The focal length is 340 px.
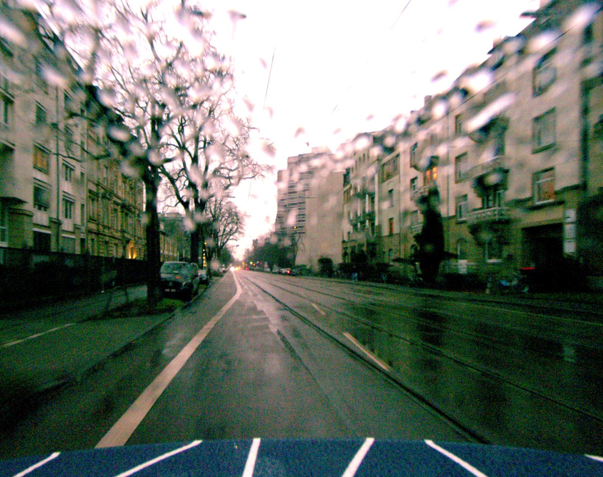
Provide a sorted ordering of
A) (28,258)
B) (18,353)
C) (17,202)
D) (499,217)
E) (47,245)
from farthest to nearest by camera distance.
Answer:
(499,217) > (47,245) > (17,202) > (28,258) > (18,353)

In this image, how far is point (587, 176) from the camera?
68.1ft

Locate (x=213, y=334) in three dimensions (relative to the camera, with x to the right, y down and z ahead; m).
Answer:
(-2.20, 2.38, 7.96)

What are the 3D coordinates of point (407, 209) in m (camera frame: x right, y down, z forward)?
(11.31, -2.97, 39.14)

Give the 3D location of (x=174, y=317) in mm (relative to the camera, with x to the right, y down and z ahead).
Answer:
(-4288, 2667, 10613)

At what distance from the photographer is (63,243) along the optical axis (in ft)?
76.4

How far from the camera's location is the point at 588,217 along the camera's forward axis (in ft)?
66.9

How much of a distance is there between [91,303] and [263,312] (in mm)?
7461

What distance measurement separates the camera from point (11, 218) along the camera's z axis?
715 inches

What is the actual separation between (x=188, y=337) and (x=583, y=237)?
2211 centimetres

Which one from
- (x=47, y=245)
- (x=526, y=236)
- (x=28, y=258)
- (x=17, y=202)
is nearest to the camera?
(x=28, y=258)

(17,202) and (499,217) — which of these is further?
(499,217)

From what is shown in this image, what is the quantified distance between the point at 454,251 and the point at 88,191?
107 feet

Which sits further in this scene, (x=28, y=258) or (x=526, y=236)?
(x=526, y=236)

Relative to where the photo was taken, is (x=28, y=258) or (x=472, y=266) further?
(x=472, y=266)

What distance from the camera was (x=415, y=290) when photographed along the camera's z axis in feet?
76.4

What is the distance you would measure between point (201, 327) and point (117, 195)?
32531 millimetres

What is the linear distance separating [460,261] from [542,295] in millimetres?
13768

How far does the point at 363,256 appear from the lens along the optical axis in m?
40.1

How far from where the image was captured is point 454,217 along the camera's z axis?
31.3 meters

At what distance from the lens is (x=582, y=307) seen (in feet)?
45.7

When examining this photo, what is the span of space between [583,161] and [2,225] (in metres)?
33.6

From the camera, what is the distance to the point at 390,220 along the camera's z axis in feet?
142
